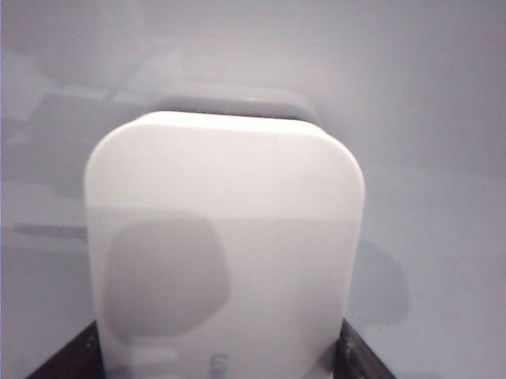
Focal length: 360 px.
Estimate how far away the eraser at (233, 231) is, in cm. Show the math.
Real size: about 5.9 cm
Edge pixels: (88, 231), (359, 231)
Size in the image = 359 - 88 = 271 px
Distance = focal length * real size / size in the image = 360 * 5.9 / 271 = 7.8 cm
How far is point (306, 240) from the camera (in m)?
0.080
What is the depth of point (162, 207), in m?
0.076
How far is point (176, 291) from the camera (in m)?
0.082
